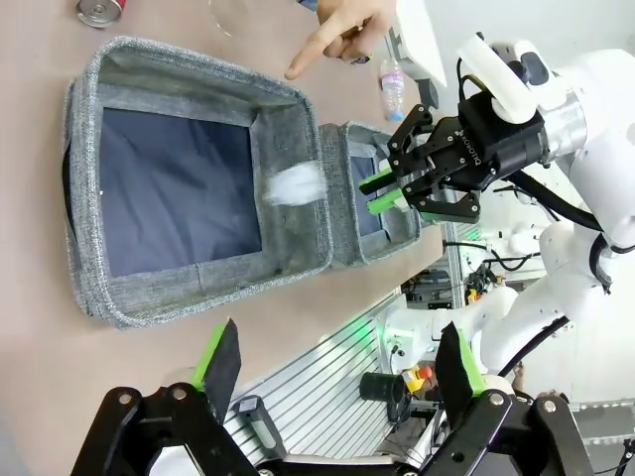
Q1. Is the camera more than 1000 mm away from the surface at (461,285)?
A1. Yes

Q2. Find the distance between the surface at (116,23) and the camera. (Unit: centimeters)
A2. 29.1 cm

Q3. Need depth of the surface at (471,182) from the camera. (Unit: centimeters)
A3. 31.2 cm

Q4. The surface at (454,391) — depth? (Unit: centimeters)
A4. 11.4 cm

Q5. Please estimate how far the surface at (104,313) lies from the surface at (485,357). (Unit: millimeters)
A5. 898 mm

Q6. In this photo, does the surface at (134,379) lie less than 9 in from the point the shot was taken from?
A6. No

